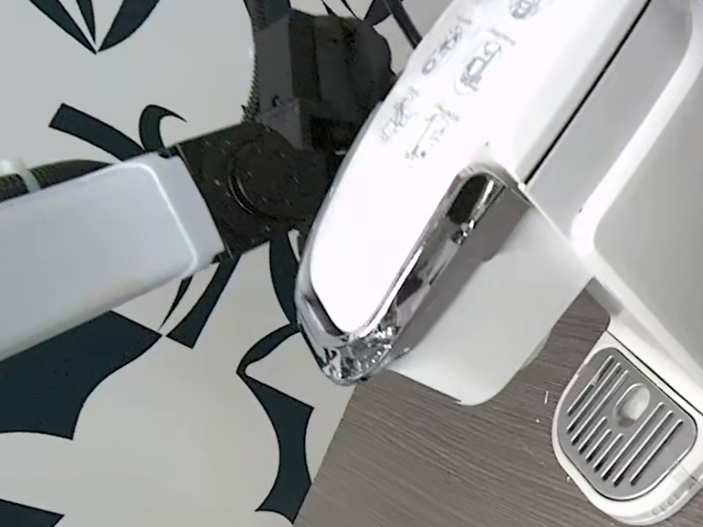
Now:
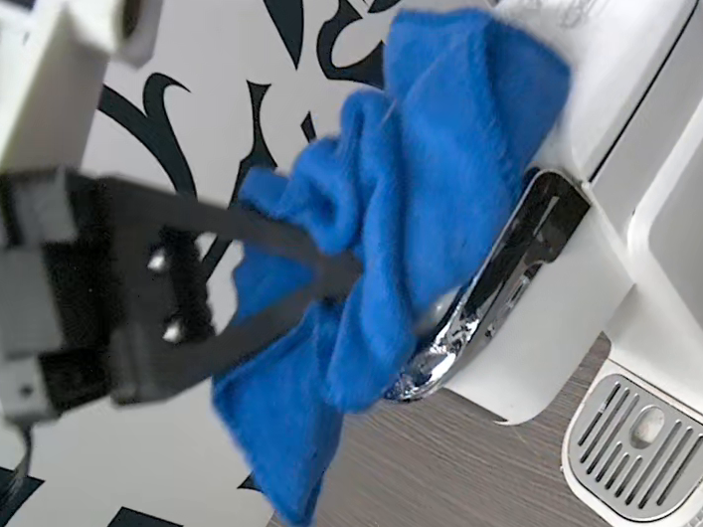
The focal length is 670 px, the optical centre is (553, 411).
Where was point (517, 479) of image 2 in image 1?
[525, 492]
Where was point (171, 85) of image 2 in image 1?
[167, 115]
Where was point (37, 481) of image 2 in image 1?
[56, 516]
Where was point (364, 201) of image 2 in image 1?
moved
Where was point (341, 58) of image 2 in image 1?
hidden
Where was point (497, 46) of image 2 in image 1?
moved
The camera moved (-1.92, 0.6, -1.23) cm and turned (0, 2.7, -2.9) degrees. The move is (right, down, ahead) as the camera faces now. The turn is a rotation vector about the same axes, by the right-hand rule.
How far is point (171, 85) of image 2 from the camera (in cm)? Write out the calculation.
Same point in image 1: (167, 115)
Lens distortion: small, but non-square pixels can throw off triangulation
Depth ≈ 56.2 cm
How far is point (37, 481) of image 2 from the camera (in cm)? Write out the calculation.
Same point in image 1: (56, 516)
Lens distortion: small, but non-square pixels can throw off triangulation
Depth ≈ 56.4 cm
